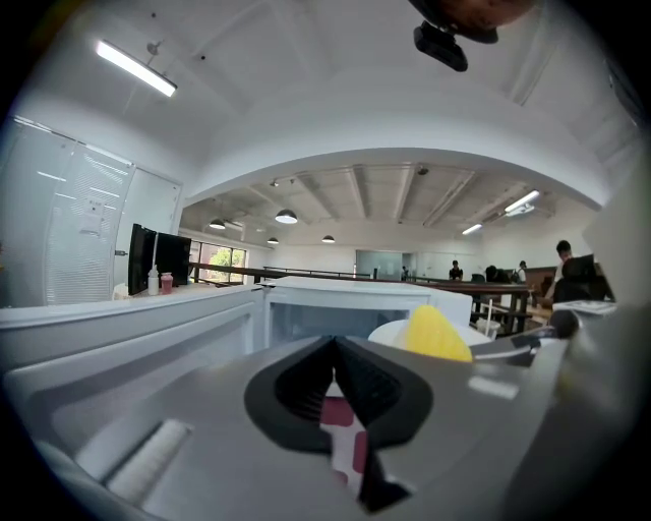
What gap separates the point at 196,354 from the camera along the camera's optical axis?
12.4 centimetres

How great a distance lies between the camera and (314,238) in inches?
179.71

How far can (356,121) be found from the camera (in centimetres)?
120.0

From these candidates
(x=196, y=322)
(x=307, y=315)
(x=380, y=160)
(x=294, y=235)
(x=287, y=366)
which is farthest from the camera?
(x=294, y=235)

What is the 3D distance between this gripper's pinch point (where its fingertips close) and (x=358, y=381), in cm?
3.9

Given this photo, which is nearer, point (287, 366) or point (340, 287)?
point (287, 366)

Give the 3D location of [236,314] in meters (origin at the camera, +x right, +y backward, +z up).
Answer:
(-0.128, -0.189, -0.075)

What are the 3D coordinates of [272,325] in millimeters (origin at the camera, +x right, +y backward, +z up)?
(-119, -299, -135)

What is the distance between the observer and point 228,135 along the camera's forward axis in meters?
1.801

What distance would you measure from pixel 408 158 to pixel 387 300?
150.8cm

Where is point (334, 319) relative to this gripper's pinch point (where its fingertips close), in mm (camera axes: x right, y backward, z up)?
(11, -413, -151)

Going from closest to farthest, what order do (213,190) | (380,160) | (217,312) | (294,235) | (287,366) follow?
1. (287,366)
2. (217,312)
3. (380,160)
4. (213,190)
5. (294,235)

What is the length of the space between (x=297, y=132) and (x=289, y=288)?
189.1cm

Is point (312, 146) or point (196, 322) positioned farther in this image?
point (312, 146)

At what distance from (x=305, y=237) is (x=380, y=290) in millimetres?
4487

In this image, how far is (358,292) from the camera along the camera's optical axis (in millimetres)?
279

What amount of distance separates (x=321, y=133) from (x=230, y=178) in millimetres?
1312

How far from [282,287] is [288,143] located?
1.816 meters

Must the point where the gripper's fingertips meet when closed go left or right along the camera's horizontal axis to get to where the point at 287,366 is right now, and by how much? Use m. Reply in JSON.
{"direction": "left", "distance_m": 0.028}

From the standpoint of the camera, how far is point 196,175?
199.8 centimetres

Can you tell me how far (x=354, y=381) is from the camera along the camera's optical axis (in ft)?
0.262

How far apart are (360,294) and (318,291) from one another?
7.8 cm

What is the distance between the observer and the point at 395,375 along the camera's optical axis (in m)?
0.054

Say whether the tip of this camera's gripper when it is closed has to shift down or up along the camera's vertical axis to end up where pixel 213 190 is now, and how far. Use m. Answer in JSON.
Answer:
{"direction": "up", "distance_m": 1.147}

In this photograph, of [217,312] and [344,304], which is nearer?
[217,312]

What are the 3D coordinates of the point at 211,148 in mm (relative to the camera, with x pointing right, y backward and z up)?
(-2053, -1926, 1982)

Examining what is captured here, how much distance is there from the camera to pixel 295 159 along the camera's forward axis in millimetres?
1389
